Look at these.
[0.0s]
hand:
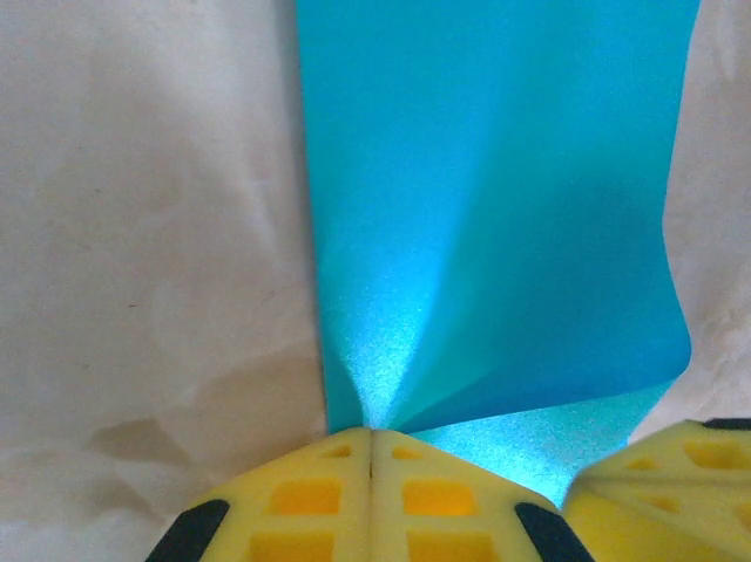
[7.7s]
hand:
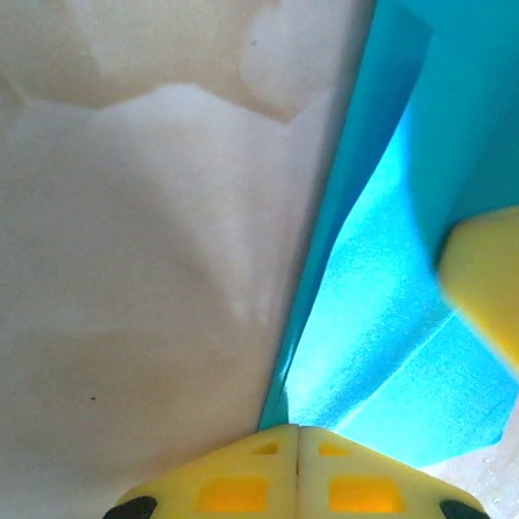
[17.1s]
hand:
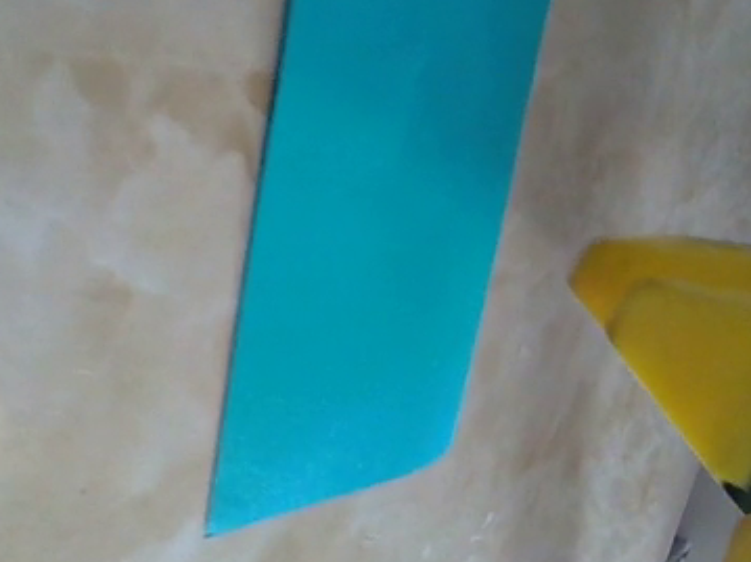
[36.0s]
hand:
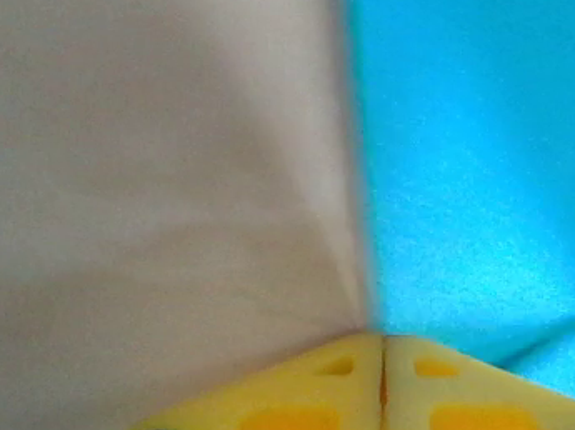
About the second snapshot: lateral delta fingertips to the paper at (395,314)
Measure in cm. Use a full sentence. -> Centering the tool tip on the paper at (395,314) calls for a sideways translation of 2.0 cm to the right.
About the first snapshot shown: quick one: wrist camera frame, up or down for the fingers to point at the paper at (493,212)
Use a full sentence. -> The gripper, to aim squarely at the paper at (493,212), must move in the image up.
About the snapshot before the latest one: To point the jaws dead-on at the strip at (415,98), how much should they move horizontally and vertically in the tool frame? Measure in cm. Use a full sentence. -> The sideways and vertical offset from the gripper's axis to the strip at (415,98) is 2.4 cm to the right and 1.9 cm up.
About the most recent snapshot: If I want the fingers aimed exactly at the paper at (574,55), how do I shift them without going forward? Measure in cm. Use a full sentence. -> To aim the arm at the paper at (574,55), jog it 2.9 cm to the right and 3.7 cm up.
